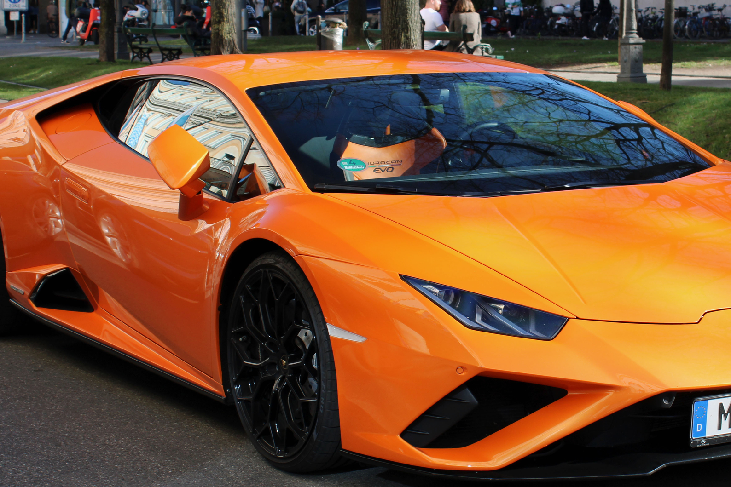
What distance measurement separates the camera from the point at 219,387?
4.25 meters

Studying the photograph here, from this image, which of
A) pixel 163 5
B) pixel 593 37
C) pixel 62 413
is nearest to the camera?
pixel 62 413

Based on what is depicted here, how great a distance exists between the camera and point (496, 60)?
17.5 ft

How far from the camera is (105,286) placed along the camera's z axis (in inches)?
194

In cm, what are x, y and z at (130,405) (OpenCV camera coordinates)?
(-90, 62, 481)

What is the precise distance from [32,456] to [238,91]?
1456 millimetres

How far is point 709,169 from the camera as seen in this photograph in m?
4.52

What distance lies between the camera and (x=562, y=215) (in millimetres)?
3840

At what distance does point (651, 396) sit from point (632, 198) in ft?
3.14

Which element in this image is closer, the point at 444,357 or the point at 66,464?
the point at 444,357

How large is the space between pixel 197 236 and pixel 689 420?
72.0 inches

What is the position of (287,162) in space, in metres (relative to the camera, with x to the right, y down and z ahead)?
(-0.26, -0.27, 4.15)

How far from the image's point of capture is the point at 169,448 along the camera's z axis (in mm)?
4280

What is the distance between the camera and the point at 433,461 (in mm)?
3409

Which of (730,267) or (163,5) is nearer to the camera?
(730,267)

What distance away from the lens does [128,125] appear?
16.9 ft

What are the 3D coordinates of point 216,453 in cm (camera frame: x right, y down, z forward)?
(-50, 71, 421)

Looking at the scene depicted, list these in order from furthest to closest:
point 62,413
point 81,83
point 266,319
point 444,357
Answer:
1. point 81,83
2. point 62,413
3. point 266,319
4. point 444,357

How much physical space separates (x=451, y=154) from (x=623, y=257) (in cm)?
88

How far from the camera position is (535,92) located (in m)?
4.86

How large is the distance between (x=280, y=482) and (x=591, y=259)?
3.93ft

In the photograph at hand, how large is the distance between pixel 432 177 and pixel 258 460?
110 cm

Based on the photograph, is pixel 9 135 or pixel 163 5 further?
pixel 163 5
